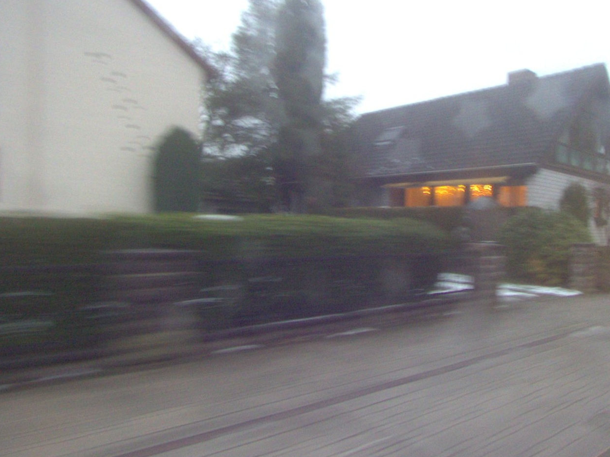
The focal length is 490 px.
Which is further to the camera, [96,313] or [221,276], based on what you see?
[221,276]

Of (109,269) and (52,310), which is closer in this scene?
(52,310)

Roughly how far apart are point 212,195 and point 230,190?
1.41 metres

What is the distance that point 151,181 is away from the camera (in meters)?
16.2

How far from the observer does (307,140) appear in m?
20.3

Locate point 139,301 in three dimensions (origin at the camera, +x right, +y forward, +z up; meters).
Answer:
(-1.63, 4.90, -0.70)

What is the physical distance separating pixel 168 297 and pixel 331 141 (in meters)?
14.8

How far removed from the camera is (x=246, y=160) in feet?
80.0

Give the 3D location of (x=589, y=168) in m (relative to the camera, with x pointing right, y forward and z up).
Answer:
(11.58, 19.06, 2.37)

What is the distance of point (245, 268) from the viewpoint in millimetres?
5960

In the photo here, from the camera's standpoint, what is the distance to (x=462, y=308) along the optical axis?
8.23m

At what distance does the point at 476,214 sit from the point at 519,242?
7.40ft

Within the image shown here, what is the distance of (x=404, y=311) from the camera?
287 inches

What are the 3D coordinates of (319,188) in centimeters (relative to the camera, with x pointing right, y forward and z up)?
(59, 1894, 148)

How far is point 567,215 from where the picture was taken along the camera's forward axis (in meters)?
13.4

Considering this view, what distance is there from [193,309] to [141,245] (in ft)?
3.00

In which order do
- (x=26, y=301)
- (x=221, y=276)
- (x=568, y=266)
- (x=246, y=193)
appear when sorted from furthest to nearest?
1. (x=246, y=193)
2. (x=568, y=266)
3. (x=221, y=276)
4. (x=26, y=301)

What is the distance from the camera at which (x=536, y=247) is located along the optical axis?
12.3 m

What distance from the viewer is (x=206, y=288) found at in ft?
18.8

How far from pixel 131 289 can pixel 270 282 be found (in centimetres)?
185

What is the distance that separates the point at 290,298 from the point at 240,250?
39.6 inches

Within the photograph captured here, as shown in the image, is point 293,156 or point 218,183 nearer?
point 293,156

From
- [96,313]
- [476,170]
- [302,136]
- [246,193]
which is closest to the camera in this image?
[96,313]
